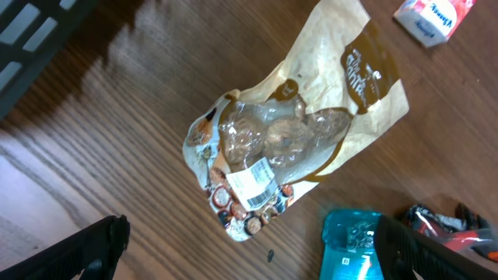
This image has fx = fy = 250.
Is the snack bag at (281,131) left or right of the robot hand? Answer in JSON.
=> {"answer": "right"}
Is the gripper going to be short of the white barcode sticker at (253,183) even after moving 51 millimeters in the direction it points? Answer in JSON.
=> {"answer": true}
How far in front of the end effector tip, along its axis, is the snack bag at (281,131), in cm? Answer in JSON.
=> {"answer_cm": 12.6}
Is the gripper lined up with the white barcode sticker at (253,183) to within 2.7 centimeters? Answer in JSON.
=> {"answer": false}
